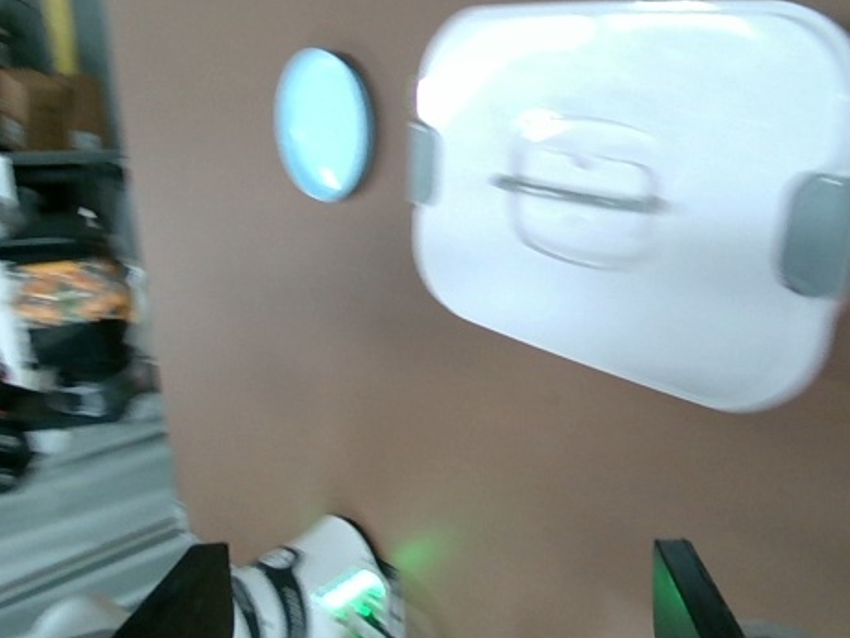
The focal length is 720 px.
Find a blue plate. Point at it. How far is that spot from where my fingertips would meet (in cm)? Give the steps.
Where the fingertips would meet: pixel (442, 552), depth ≈ 16.4 cm
Blue plate: pixel (323, 104), depth ≈ 89.7 cm
Forward = object depth - fingertip depth = 89.7 - 16.4 = 73.3 cm
Right of the fingertips ≈ -19.8 cm
Down from the fingertips ≈ -29.7 cm
Distance = √(forward² + right² + down²) = √(73.3² + (-19.8)² + (-29.7)²) = 81.5 cm
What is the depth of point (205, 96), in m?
1.135
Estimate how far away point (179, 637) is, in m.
0.124
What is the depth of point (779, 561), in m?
0.589
